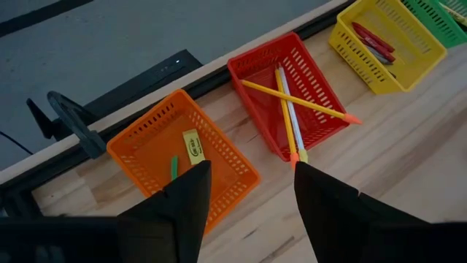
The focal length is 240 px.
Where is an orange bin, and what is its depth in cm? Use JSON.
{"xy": [143, 148], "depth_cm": 32.1}
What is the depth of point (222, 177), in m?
0.328
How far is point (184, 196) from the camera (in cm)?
7.1
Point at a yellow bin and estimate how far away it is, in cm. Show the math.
Location: (384, 17)
Edge pixels: (355, 70), (413, 15)
Apparent size = sqrt((413 - 355)^2 + (70 - 15)^2) = 80 px
Physical size ≈ 11.9 cm
Distance = focal length * physical size / apparent size = 240 * 11.9 / 80 = 35.7 cm
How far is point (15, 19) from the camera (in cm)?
112.1
